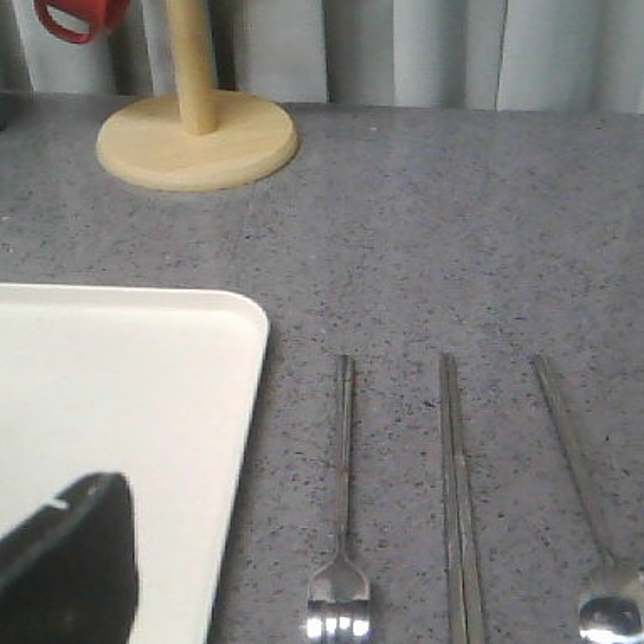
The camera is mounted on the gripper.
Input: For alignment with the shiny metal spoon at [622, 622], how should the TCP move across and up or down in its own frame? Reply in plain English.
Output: Move the gripper 0.089 m to the right and 0.163 m down.
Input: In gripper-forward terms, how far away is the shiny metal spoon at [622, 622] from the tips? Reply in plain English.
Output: About 0.165 m.
